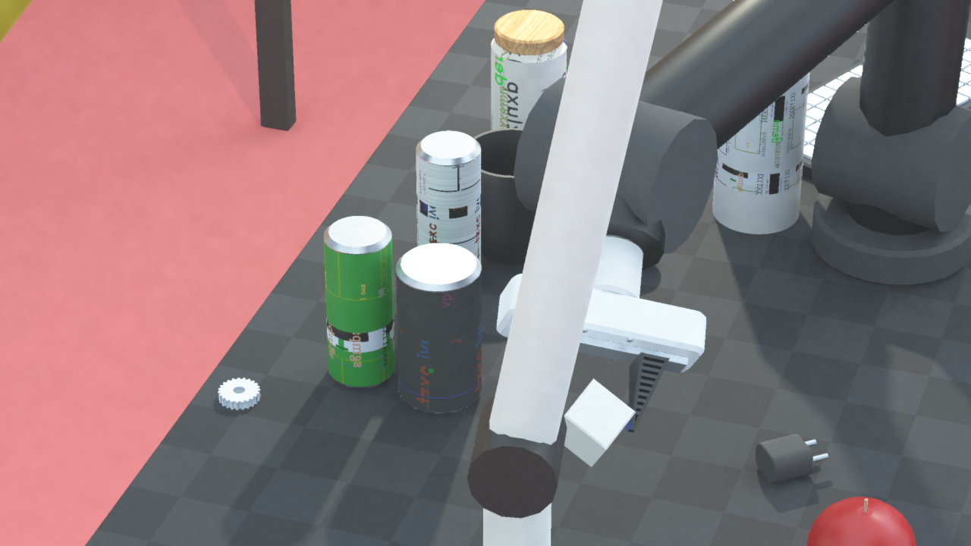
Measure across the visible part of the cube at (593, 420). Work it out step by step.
True size ≈ 5.0 cm
Edges: (570, 450), (614, 396)
Size in pixels = sqrt((614 - 570)^2 + (450 - 396)^2) = 70 px
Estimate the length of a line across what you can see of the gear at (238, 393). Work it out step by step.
True size ≈ 3.2 cm
Edges: (218, 393), (259, 393)
Size in pixels = 259 - 218 = 41 px
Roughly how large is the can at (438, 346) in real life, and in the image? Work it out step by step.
True size ≈ 13.4 cm
Edges: (438, 243), (438, 413)
Size in pixels = 413 - 243 = 170 px
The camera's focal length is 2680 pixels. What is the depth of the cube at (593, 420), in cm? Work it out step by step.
Depth = focal length * true size / size in pixels = 2680 * 5.0 / 70 = 191.4 cm
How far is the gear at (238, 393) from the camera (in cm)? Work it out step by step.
Depth = focal length * true size / size in pixels = 2680 * 3.2 / 41 = 209.2 cm
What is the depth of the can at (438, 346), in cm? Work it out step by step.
Depth = focal length * true size / size in pixels = 2680 * 13.4 / 170 = 211.2 cm
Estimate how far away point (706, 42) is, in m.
2.017
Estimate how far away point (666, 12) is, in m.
2.678
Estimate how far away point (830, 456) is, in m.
2.061
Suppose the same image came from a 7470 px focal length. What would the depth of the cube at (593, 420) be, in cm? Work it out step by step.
Depth = focal length * true size / size in pixels = 7470 * 5.0 / 70 = 533.6 cm
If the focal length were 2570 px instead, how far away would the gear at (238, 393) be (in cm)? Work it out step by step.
Depth = focal length * true size / size in pixels = 2570 * 3.2 / 41 = 200.6 cm
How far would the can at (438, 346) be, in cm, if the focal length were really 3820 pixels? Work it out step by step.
Depth = focal length * true size / size in pixels = 3820 * 13.4 / 170 = 301.1 cm
